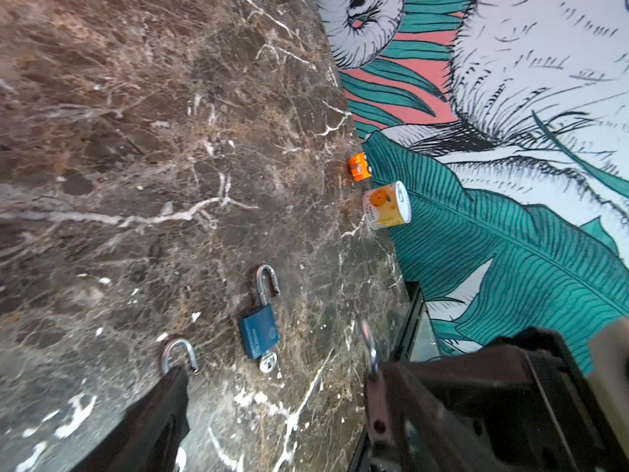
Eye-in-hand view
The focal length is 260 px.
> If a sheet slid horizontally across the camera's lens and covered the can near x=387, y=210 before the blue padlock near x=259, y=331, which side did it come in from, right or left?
Right.
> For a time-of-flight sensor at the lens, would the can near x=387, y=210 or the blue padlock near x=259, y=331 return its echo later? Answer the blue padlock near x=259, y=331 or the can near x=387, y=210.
The can.
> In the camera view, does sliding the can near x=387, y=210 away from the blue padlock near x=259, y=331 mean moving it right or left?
Right.
